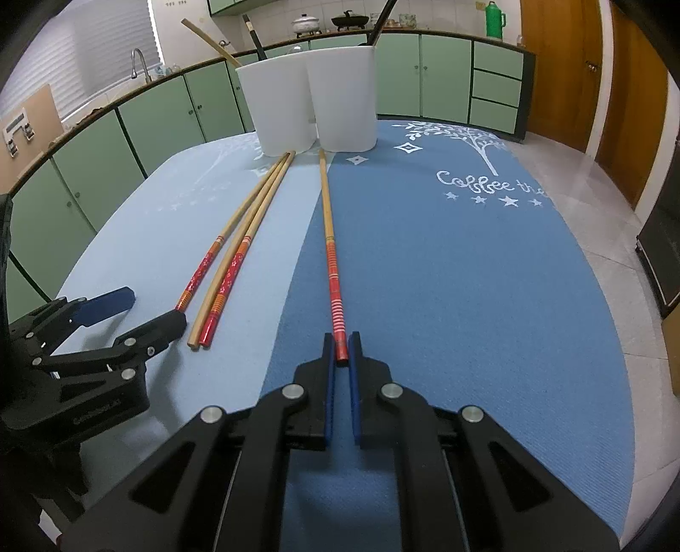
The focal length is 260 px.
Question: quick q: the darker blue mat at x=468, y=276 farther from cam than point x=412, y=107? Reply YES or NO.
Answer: NO

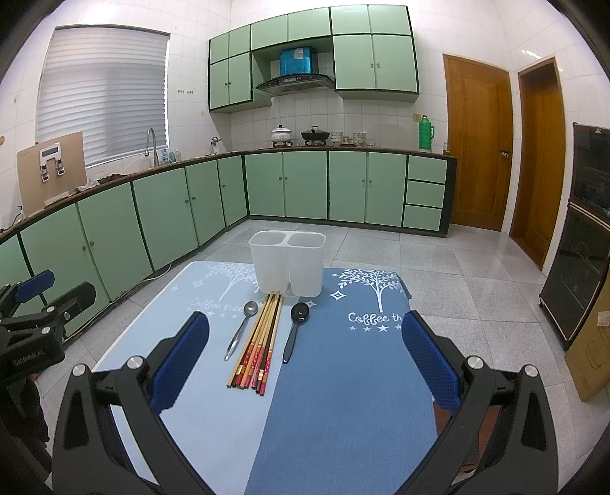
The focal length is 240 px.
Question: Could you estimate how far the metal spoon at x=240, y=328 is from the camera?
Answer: 39.9 cm

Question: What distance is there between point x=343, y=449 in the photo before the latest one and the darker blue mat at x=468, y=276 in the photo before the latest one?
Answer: 11.7 cm

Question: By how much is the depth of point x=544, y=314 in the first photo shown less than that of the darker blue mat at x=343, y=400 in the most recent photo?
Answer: 15.0 cm

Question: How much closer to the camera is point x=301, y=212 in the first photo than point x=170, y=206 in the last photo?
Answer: 131.6 cm

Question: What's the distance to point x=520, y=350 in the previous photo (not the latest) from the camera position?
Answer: 11.0 cm

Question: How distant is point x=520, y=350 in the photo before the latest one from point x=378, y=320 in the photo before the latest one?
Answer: 8.1 cm

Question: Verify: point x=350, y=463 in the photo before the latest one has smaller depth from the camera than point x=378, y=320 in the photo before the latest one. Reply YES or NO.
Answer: YES

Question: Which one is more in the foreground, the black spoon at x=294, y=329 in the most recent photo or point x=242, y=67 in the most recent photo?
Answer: the black spoon at x=294, y=329 in the most recent photo

